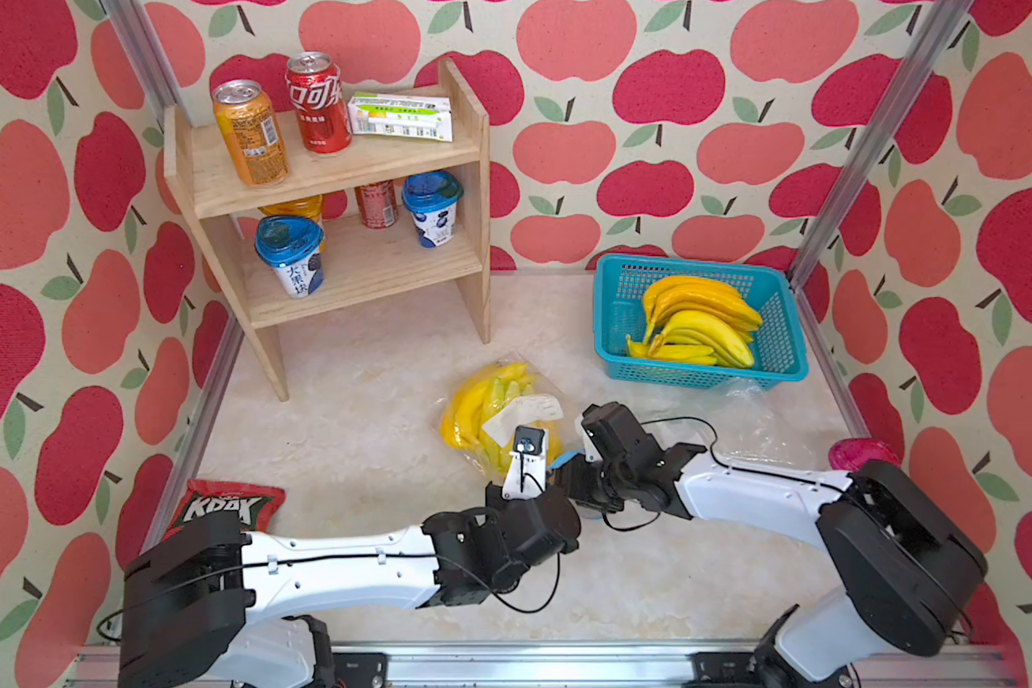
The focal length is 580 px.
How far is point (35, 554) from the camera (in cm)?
69.9
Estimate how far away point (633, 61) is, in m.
0.944
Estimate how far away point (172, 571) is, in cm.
44.8
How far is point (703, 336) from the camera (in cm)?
104.6
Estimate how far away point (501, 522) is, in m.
0.596
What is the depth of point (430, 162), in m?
0.778
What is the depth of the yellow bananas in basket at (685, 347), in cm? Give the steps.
Edges: (626, 347), (744, 347)
Actual span ≈ 20.0 cm
Apparent span = 744 - 626 = 118 px
Depth = focal length * actual span / apparent span = 580 * 20.0 / 118 = 98.3 cm
